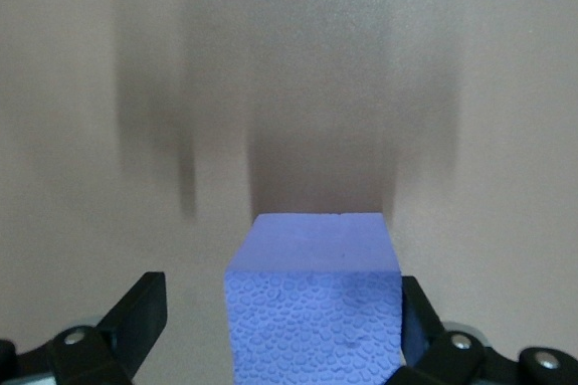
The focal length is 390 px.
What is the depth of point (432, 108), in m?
0.17
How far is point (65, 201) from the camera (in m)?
0.19
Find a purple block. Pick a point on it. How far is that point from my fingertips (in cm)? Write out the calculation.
Where the fingertips would meet: at (281, 295), depth: about 16.4 cm
Purple block: at (313, 279), depth: about 12.6 cm
Forward = object depth - fingertip depth = 12.6 - 16.4 = -3.8 cm
Right of the fingertips: about 1.3 cm
Down from the fingertips: about -2.0 cm
Straight-line distance = sqrt(forward^2 + right^2 + down^2) = sqrt((-3.8)^2 + 1.3^2 + (-2.0)^2) = 4.5 cm
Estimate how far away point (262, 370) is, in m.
0.13
